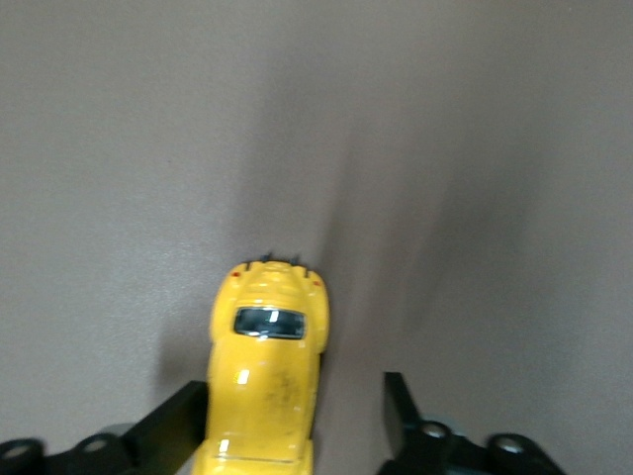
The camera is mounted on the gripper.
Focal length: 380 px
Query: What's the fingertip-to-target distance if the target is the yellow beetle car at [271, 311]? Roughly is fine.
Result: Approx. 4 centimeters
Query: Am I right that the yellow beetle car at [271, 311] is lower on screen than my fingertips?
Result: No
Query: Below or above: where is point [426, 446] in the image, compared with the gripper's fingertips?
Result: Below
